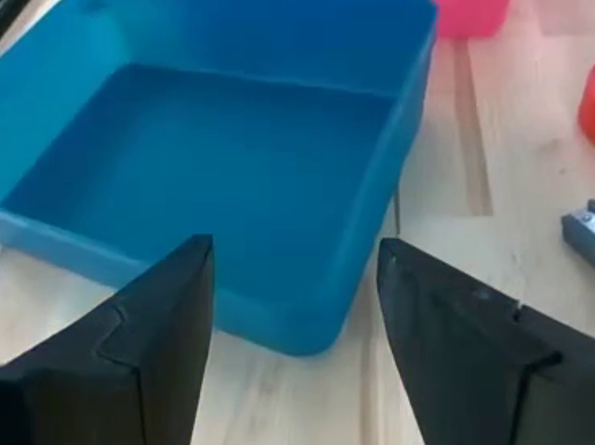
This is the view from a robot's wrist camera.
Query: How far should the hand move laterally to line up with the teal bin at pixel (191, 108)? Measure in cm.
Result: 5.0 cm to the left
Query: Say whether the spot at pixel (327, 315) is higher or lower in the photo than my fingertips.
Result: lower
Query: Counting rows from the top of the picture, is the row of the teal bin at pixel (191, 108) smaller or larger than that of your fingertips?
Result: smaller
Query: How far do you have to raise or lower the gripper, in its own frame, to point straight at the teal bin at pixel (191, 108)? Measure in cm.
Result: 2.8 cm down
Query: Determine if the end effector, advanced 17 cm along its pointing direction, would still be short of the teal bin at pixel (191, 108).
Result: yes
